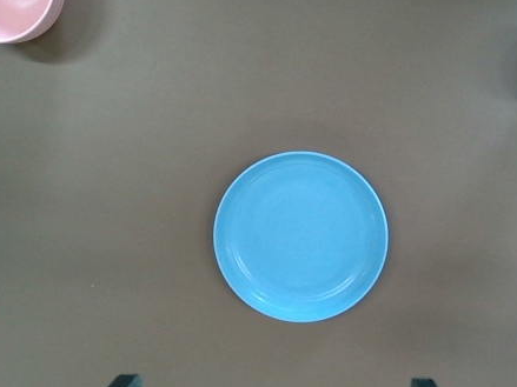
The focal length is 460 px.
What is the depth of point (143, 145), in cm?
52.7
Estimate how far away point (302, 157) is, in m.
0.514
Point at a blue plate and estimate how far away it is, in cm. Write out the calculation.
Position in the image: (300, 229)
Edges: (214, 237), (388, 237)
Apparent span = 388 - 214 = 174 px
Actual span ≈ 19.9 cm
Depth = focal length * actual span / apparent span = 460 * 19.9 / 174 = 52.6 cm
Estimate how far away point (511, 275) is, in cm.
54.4
